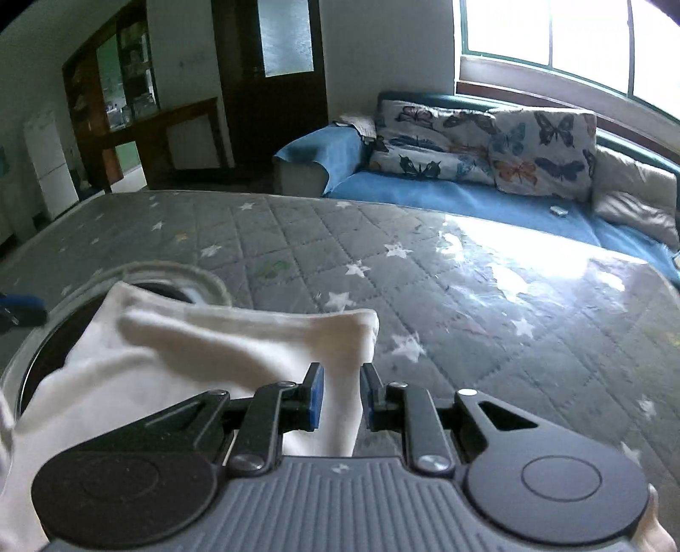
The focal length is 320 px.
the spot at (261, 80) vs the spot at (598, 220) nearer camera	The spot at (598, 220).
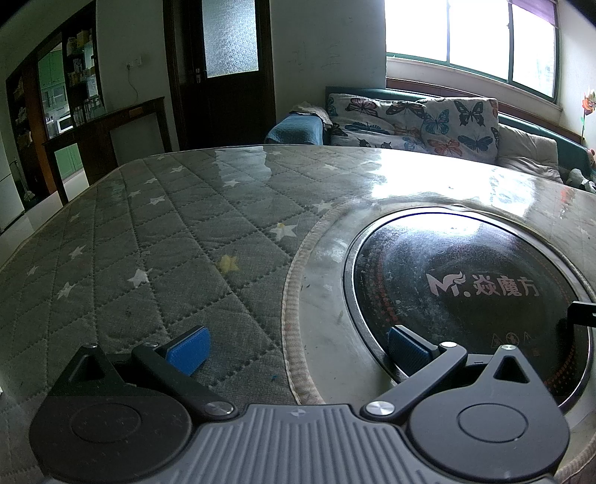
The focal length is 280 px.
the spot at (257, 96) vs the spot at (348, 143) nearer camera	The spot at (348, 143).
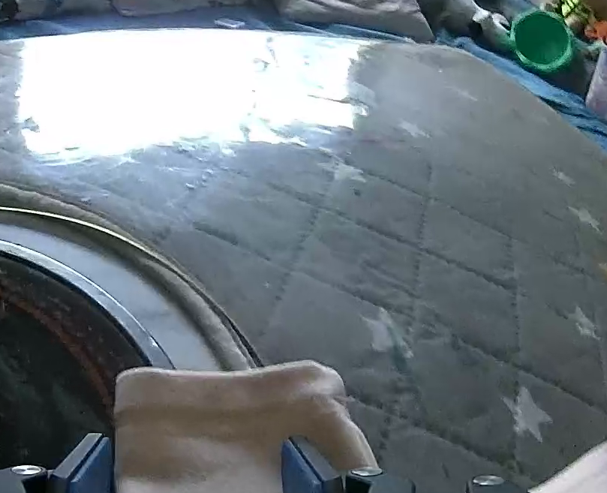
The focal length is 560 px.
the spot at (35, 253) vs the spot at (271, 137) nearer camera	The spot at (35, 253).
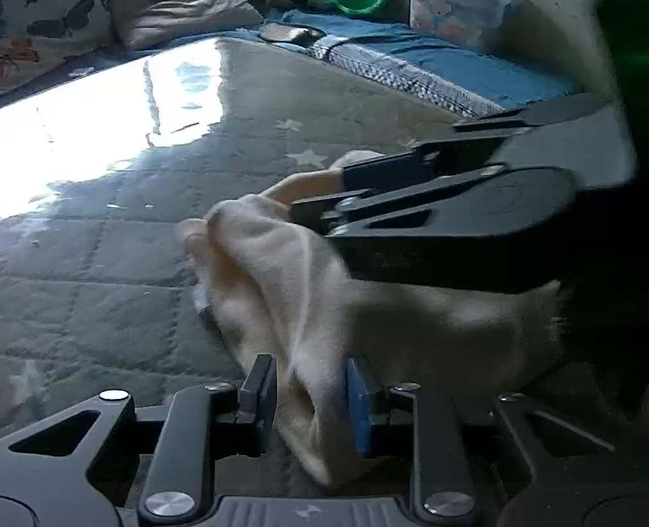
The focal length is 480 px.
the spot at (583, 60) vs the spot at (145, 316) nearer camera	The spot at (145, 316).
